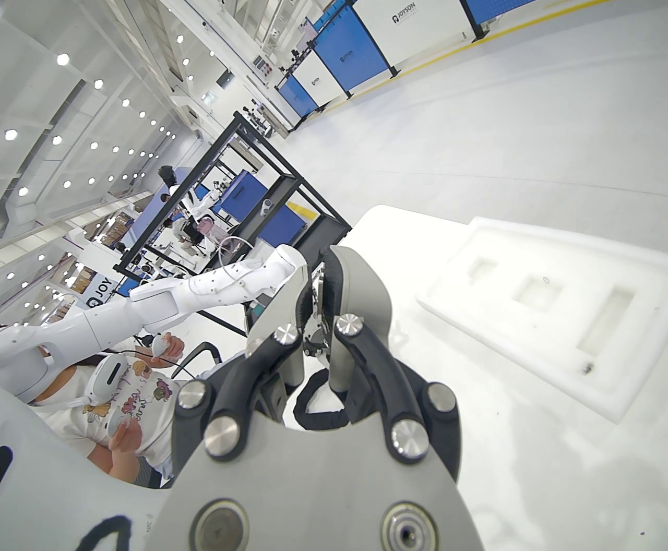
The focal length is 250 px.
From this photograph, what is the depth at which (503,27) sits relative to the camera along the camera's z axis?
2.26 meters

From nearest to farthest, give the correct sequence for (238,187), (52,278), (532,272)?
(532,272) < (238,187) < (52,278)

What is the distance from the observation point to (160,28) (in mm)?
4425

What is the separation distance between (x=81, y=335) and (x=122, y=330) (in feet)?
0.25

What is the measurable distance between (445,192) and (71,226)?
7.19 meters

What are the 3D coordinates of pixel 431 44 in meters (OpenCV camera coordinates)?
(1.388, -2.839, 2.993)

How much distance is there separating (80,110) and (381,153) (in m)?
5.48

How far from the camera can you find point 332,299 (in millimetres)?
112

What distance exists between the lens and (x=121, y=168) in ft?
18.37

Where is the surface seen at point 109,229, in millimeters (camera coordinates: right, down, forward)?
(-4799, -761, 5339)

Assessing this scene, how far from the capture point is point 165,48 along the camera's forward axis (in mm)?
4975

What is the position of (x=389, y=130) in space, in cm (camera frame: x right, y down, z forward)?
(70.7, -145.5, 265.2)

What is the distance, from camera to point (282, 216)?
2.44 m

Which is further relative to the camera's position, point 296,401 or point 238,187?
point 238,187

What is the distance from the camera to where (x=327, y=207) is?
1180mm

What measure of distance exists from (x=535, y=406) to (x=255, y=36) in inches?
297.84

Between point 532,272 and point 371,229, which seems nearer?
point 532,272

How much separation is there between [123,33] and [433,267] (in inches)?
245.25

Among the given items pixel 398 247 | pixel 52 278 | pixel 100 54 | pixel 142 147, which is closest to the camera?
pixel 398 247

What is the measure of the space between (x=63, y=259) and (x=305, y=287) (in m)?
7.43

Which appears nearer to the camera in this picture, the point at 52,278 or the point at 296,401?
the point at 296,401

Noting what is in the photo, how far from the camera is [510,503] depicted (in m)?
0.26

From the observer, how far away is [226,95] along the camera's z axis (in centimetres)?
585.2
